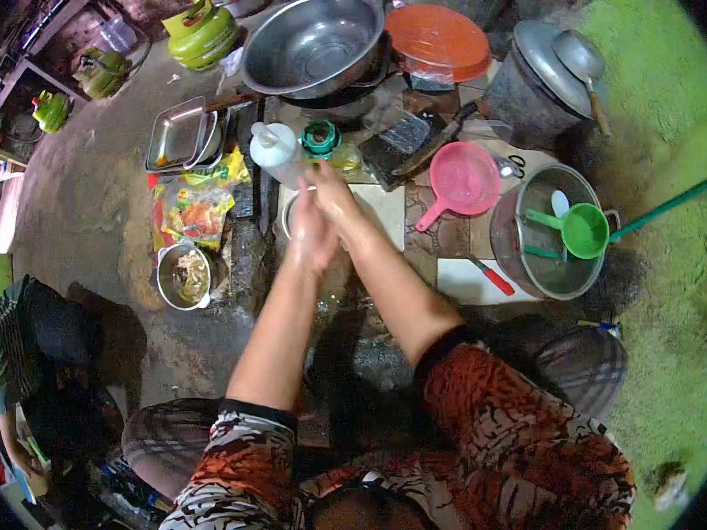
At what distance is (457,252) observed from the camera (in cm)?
74.7

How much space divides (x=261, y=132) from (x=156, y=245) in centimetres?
51.5

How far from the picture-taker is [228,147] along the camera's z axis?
655 mm

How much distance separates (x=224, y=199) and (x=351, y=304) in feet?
1.52

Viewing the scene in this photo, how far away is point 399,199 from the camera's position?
2.498ft

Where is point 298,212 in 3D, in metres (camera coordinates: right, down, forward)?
(-0.080, -0.077, 0.386)

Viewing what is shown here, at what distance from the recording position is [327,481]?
228mm

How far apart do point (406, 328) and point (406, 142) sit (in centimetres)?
54.9

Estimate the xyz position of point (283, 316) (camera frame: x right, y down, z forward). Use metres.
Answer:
(-0.094, 0.069, 0.353)

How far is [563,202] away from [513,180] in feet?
0.61

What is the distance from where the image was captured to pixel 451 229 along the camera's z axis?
0.74 metres

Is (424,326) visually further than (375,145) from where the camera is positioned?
No

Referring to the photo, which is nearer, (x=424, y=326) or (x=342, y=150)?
(x=424, y=326)

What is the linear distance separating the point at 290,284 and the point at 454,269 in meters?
0.58

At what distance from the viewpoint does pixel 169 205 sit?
655 millimetres

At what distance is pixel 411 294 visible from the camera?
13.73 inches

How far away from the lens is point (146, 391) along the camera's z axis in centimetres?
66.6

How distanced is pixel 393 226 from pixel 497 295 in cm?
37.8

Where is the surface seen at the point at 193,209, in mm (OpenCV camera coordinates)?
(-446, -152, 654)

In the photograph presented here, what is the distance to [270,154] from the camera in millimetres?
516
